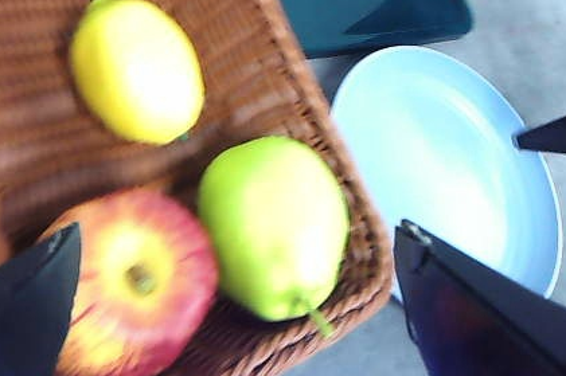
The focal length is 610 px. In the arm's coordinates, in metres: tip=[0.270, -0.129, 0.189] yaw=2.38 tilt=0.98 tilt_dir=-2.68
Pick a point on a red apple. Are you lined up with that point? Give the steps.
Red apple: pixel (135, 281)
Going straight down, the gripper lands at: (57, 365)
Gap right in the picture: about 0.010 m
Gap up in the picture: about 0.020 m
Picture right, in the arm's axes = (cos(yaw), sin(yaw)) = (cos(2.38), sin(2.38)) = (-0.724, 0.690)
Picture up, in the arm's axes = (-sin(yaw), cos(yaw)) = (-0.690, -0.724)
Move = gap right * picture right + gap up * picture up = 0.010 * (-0.724, 0.690) + 0.020 * (-0.690, -0.724) = (-0.021, -0.008) m
Target = tip + move = (0.270, -0.129) + (-0.021, -0.008) = (0.249, -0.137) m
Length of the move = sqrt((-0.021)^2 + (-0.008)^2) = 0.022 m
Lined up (within 0.02 m)? 0.022 >= 0.02, so no
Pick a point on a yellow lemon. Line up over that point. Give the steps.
Yellow lemon: pixel (135, 69)
Going straight down, the gripper lands at: (57, 365)
Gap right in the picture: about 0.004 m
Gap up in the picture: about 0.119 m
Picture right, in the arm's axes = (cos(yaw), sin(yaw)) = (cos(2.38), sin(2.38)) = (-0.724, 0.690)
Picture up, in the arm's axes = (-sin(yaw), cos(yaw)) = (-0.690, -0.724)
Move = gap right * picture right + gap up * picture up = 0.004 * (-0.724, 0.690) + 0.119 * (-0.690, -0.724) = (-0.085, -0.083) m
Target = tip + move = (0.270, -0.129) + (-0.085, -0.083) = (0.185, -0.212) m
Length of the move = sqrt((-0.085)^2 + (-0.083)^2) = 0.119 m
Already lined up (within 0.02 m)? 0.119 >= 0.02, so no
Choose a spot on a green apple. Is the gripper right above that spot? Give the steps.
Green apple: pixel (274, 224)
Going straight down, the gripper lands at: (57, 365)
Gap right in the picture: about 0.068 m
Gap up in the picture: about 0.050 m
Picture right, in the arm's axes = (cos(yaw), sin(yaw)) = (cos(2.38), sin(2.38)) = (-0.724, 0.690)
Picture up, in the arm's axes = (-sin(yaw), cos(yaw)) = (-0.690, -0.724)
Move = gap right * picture right + gap up * picture up = 0.068 * (-0.724, 0.690) + 0.050 * (-0.690, -0.724) = (-0.084, 0.011) m
Target = tip + move = (0.270, -0.129) + (-0.084, 0.011) = (0.186, -0.118) m
Length of the move = sqrt((-0.084)^2 + 0.011^2) = 0.085 m
Lined up (within 0.02 m)? 0.085 >= 0.02, so no
